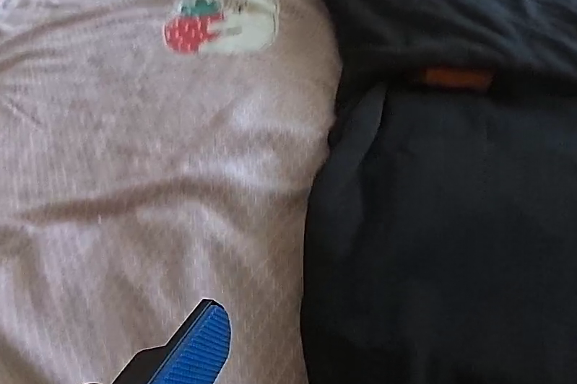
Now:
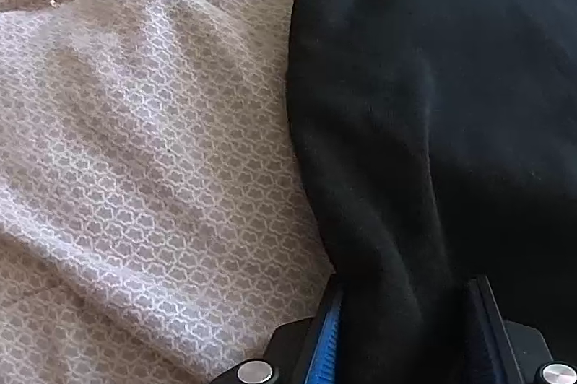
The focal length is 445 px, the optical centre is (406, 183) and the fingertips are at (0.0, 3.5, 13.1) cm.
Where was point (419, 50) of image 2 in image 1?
[418, 264]
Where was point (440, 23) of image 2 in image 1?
[433, 235]
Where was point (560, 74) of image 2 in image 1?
[545, 258]
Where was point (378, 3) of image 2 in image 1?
[379, 224]
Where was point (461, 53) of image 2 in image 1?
[451, 262]
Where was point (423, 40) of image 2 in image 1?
[421, 253]
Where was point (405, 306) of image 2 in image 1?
out of view
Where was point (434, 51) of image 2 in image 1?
[431, 261]
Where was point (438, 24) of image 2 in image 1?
[431, 237]
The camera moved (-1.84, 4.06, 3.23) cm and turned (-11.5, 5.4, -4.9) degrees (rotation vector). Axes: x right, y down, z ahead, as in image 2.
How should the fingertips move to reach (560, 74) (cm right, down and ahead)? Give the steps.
Same point in image 1: (545, 258)
Lens distortion: too large to triangulate
Depth ≈ 15.8 cm
Right of the camera ≈ 5.8 cm
Down from the camera ≈ -4.1 cm
Offset = (right, down, depth) - fingertips = (5.8, -4.1, 15.8) - (0.0, 3.5, 13.1) = (5.8, -7.6, 2.7) cm
Between the fingers? no
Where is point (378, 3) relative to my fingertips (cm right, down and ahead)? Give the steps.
Same point in image 1: (379, 224)
Lens distortion: too large to triangulate
Depth ≈ 13.9 cm
Right of the camera ≈ -0.9 cm
Down from the camera ≈ -6.0 cm
Offset = (right, down, depth) - fingertips = (-0.9, -6.0, 13.9) - (0.0, 3.5, 13.1) = (-0.9, -9.5, 0.8) cm
Between the fingers? no
